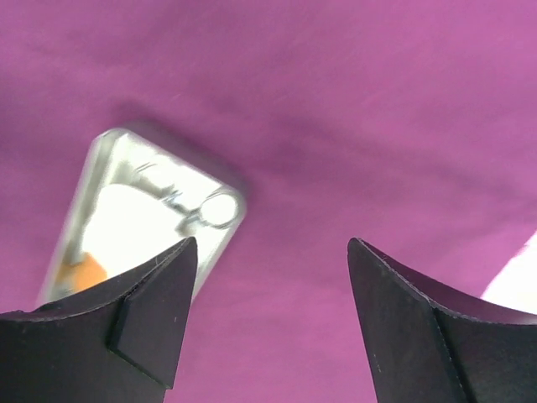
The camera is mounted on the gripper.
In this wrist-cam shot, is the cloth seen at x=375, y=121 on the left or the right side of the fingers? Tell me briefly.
Right.
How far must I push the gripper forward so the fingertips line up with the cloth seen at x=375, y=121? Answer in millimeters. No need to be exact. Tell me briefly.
72 mm.
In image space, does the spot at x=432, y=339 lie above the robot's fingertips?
No.
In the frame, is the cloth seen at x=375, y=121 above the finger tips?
Yes.
